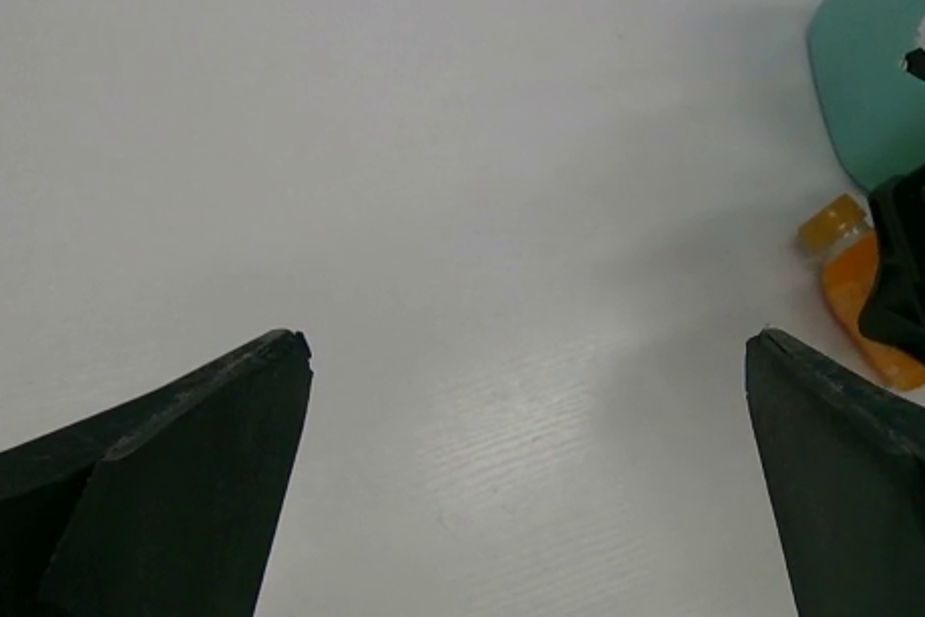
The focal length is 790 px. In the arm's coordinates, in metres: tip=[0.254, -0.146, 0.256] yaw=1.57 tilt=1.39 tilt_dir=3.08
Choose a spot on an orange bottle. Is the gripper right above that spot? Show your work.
Orange bottle: pixel (837, 236)
Going straight down, the gripper lands at: (373, 533)
Offset right in the image ≈ 0.264 m
Offset up in the image ≈ 0.186 m
Image right, in the arm's axes = (cos(yaw), sin(yaw)) = (cos(1.57), sin(1.57)) = (0.001, 1.000)
Image up, in the arm's axes = (-sin(yaw), cos(yaw)) = (-1.000, 0.001)
Move = offset right × image right + offset up × image up = 0.264 × (0.001, 1.000) + 0.186 × (-1.000, 0.001) = (-0.186, 0.264) m
Target = tip + move = (0.254, -0.146) + (-0.186, 0.264) = (0.068, 0.118) m
Length of the move = √((-0.186)² + 0.264²) = 0.323 m
Lined up (within 0.02 m)? 0.323 ≥ 0.02, so no
